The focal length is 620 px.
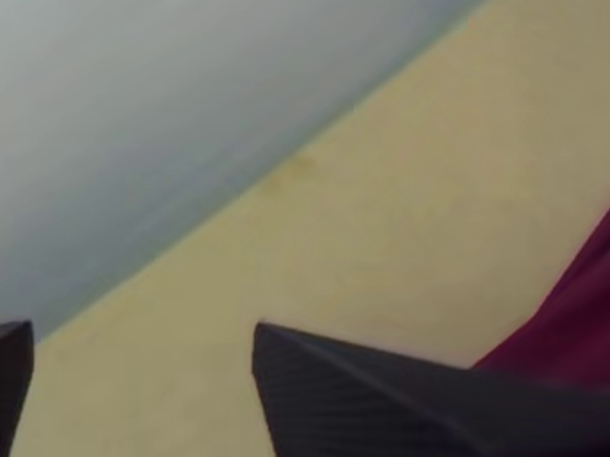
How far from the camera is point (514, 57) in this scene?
0.433m

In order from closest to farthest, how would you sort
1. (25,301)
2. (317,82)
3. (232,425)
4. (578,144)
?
1. (232,425)
2. (578,144)
3. (25,301)
4. (317,82)

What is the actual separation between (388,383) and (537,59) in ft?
1.357

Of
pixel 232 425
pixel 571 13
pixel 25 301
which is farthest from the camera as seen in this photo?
pixel 25 301

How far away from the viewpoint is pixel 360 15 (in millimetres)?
577

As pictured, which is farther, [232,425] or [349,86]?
[349,86]

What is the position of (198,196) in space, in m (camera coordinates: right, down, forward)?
(-0.098, -0.030, 0.561)

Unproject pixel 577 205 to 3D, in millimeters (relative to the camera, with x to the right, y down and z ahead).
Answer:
(157, -10, 327)

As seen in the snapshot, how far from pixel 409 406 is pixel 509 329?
25.0cm

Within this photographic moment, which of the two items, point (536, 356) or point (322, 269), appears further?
point (322, 269)

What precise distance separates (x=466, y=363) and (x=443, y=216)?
0.327 ft

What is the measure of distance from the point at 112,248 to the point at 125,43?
0.608 feet

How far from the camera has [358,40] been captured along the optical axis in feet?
1.932

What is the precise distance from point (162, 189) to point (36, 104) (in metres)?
0.142

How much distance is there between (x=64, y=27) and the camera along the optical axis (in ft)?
1.392

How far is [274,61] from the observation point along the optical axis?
0.545 meters

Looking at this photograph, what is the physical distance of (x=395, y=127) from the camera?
427 millimetres

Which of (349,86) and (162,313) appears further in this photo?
(349,86)

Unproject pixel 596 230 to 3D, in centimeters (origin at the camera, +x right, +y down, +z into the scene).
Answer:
(15.9, 0.4, 30.5)

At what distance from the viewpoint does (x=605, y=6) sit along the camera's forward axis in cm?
43.6

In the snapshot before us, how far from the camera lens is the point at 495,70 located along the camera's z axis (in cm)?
43.0

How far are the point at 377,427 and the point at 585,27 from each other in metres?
0.452

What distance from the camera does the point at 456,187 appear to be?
37.0 cm
